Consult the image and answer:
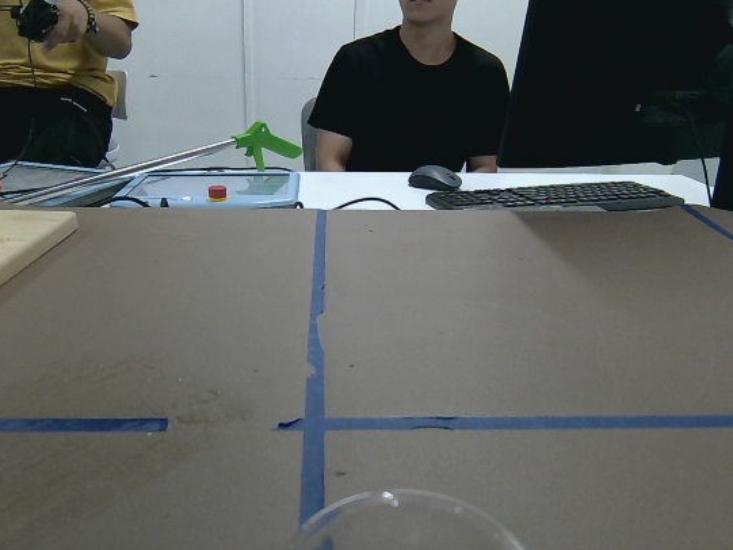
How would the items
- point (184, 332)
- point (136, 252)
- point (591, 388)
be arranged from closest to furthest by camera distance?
1. point (591, 388)
2. point (184, 332)
3. point (136, 252)

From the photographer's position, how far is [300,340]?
1.284ft

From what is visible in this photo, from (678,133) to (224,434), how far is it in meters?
0.74

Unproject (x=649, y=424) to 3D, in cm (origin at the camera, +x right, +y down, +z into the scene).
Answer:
(14.2, 7.5, 32.0)

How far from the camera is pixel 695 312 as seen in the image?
0.45 m

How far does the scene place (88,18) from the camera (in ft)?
4.85

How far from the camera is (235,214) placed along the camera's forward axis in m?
0.65

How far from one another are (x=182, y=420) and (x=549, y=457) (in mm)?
176

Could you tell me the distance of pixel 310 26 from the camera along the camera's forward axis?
94.14 inches

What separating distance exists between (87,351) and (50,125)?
1346mm

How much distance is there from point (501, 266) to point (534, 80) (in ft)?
0.91

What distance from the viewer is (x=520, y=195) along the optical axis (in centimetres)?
111.8

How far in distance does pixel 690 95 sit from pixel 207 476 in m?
0.77

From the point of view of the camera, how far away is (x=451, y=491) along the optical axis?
26.7 centimetres

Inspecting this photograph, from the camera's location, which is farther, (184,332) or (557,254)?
(557,254)

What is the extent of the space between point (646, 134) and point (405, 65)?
0.85 meters

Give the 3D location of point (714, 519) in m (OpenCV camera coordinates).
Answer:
(0.141, 0.099, 0.258)

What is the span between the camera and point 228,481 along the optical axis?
0.27 metres

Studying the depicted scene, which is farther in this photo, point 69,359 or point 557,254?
point 557,254

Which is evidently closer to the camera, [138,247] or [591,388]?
[591,388]

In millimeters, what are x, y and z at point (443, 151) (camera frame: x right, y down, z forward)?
(195, -313, 1592)

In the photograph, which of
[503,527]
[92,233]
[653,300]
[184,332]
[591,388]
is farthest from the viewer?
[92,233]

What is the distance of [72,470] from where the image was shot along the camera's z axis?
0.27m
